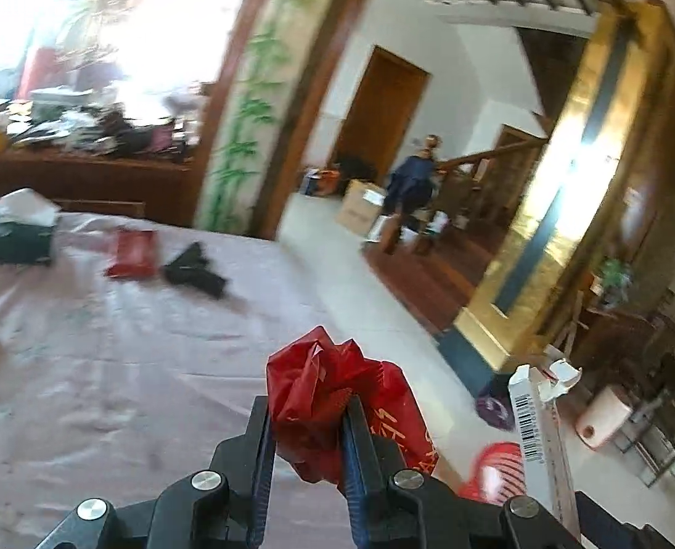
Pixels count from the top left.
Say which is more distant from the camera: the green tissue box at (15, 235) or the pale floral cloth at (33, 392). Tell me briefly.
The green tissue box is further.

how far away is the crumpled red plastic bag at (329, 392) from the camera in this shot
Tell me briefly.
Looks like 0.11 metres.

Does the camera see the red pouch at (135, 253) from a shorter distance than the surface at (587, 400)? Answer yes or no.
Yes

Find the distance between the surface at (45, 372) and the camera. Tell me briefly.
About 0.32 metres from the camera.

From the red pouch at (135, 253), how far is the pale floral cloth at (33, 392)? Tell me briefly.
Estimated: 0.32 metres.

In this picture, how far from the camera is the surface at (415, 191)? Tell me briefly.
Estimated at 2.96 metres.

